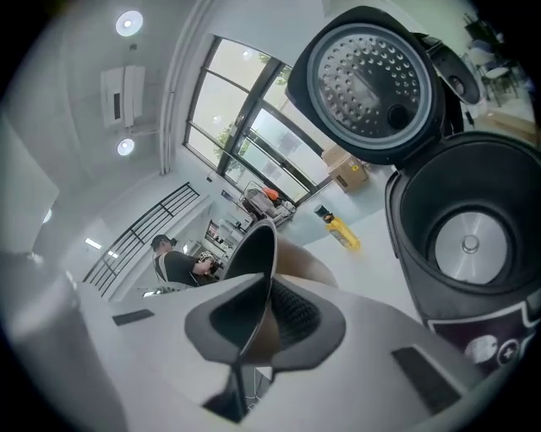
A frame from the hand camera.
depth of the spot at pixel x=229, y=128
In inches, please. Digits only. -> 113.0
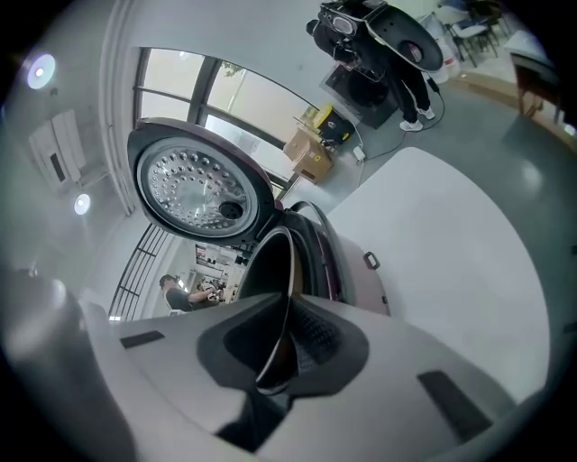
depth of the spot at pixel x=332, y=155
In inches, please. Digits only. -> 80.2
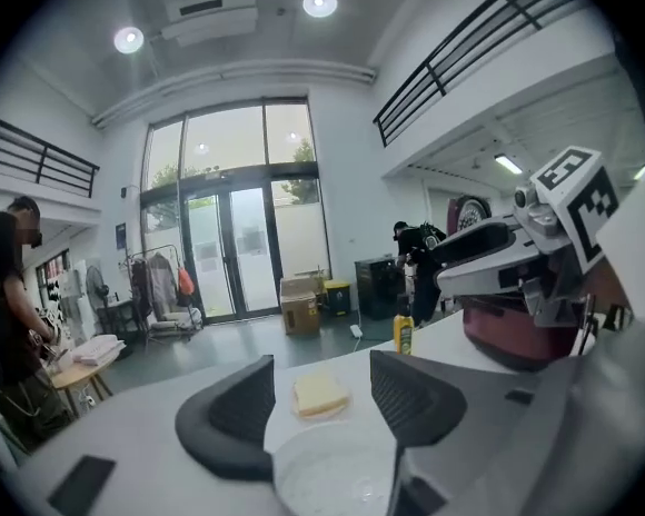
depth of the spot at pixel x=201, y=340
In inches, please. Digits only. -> 79.9
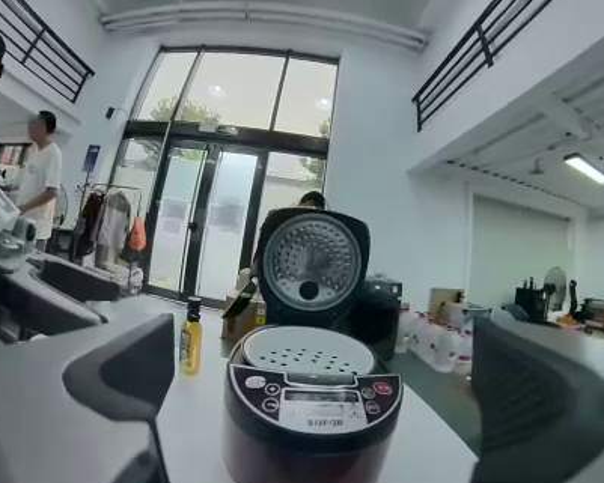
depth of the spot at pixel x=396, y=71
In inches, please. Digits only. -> 117.3
